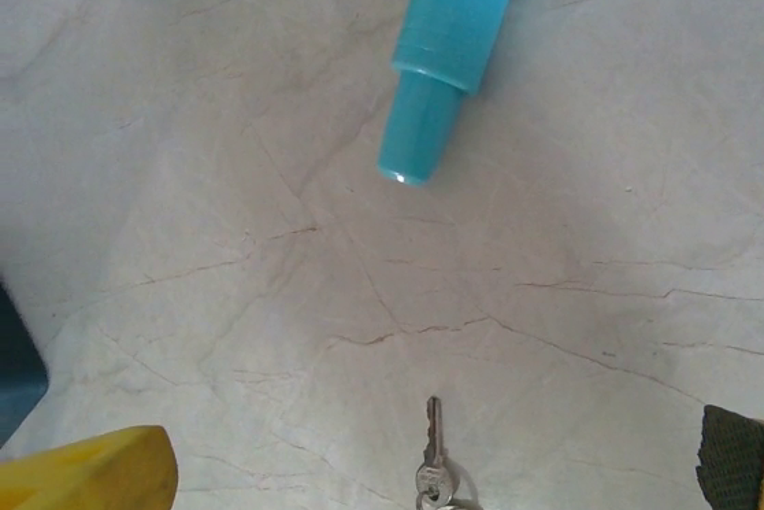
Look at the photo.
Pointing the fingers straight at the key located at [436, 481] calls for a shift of 0 centimetres left and 9 centimetres down.
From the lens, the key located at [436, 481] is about 20 centimetres away.
